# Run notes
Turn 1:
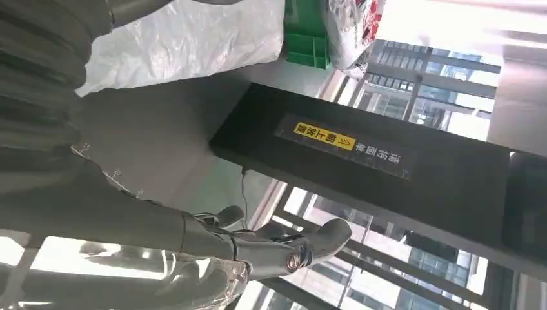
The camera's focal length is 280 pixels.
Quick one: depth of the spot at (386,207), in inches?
14.4 inches
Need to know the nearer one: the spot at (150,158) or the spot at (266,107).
the spot at (150,158)
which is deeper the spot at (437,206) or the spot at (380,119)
the spot at (380,119)
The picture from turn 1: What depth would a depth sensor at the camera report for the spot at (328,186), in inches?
15.6 inches
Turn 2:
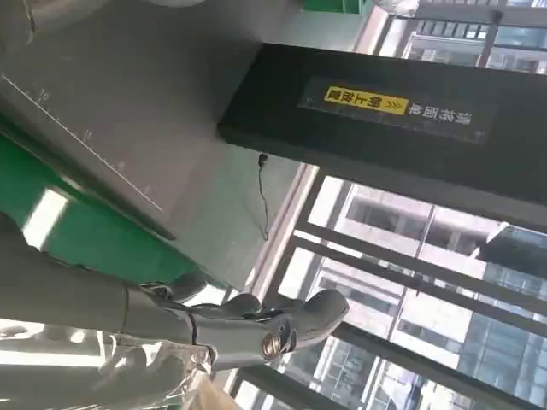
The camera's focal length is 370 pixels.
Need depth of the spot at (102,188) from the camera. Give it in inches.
14.0 inches
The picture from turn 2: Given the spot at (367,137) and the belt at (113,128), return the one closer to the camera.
the belt at (113,128)
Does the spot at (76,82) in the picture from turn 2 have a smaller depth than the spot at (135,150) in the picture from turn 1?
yep
